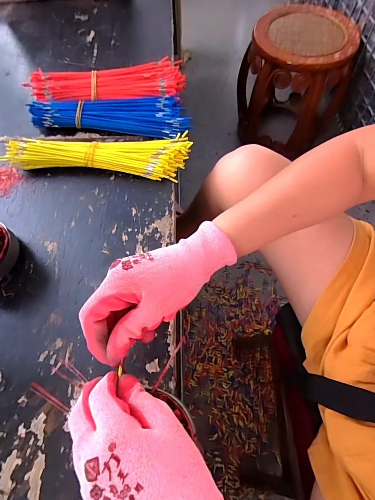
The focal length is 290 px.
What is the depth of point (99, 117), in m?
0.457
